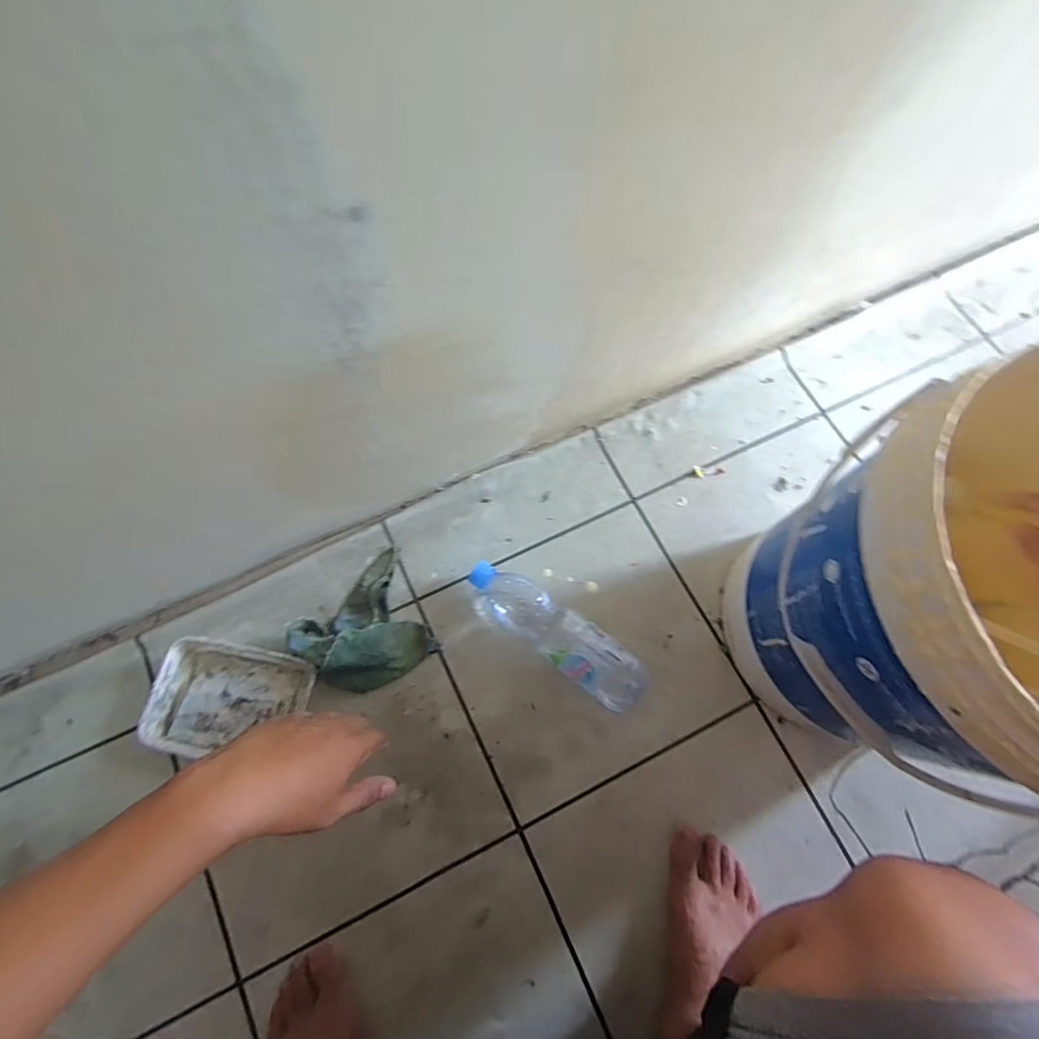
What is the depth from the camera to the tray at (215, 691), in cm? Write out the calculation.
Edge pixels: (146, 699), (310, 698)
True size across the view: about 18.6 cm
Size in pixels = sqrt((310 - 146)^2 + (699 - 698)^2) = 164 px
Focal length: about 510 px
Depth = focal length * true size / size in pixels = 510 * 18.6 / 164 = 57.8 cm
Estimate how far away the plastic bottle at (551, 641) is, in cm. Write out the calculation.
Edge pixels: (470, 571), (639, 694)
True size across the view: about 24.6 cm
Size in pixels = sqrt((639 - 470)^2 + (694 - 571)^2) = 209 px
Depth = focal length * true size / size in pixels = 510 * 24.6 / 209 = 60.0 cm
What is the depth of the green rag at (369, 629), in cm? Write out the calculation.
Edge pixels: (286, 650), (396, 559)
True size across the view: about 16.9 cm
Size in pixels = sqrt((396 - 286)^2 + (650 - 559)^2) = 143 px
Depth = focal length * true size / size in pixels = 510 * 16.9 / 143 = 60.3 cm
